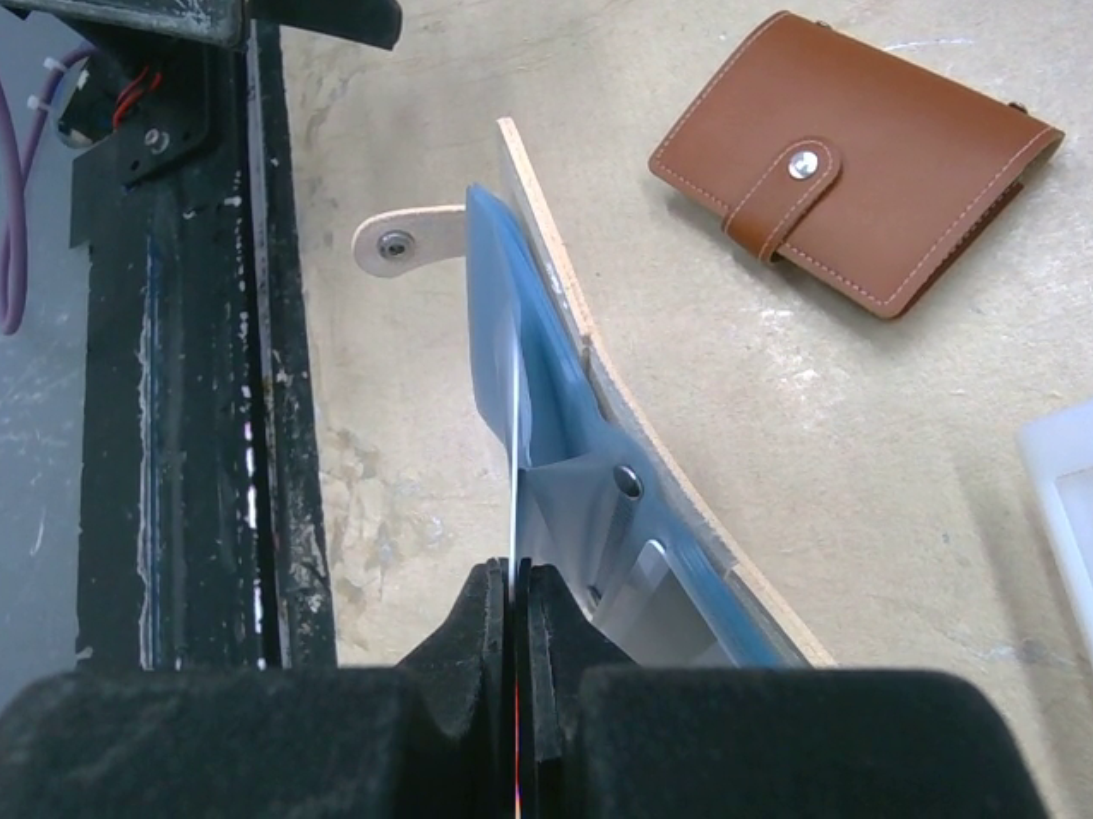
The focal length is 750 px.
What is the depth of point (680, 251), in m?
0.277
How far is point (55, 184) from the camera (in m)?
0.461
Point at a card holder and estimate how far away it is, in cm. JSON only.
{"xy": [855, 163], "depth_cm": 23.5}
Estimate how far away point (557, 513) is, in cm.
13.3
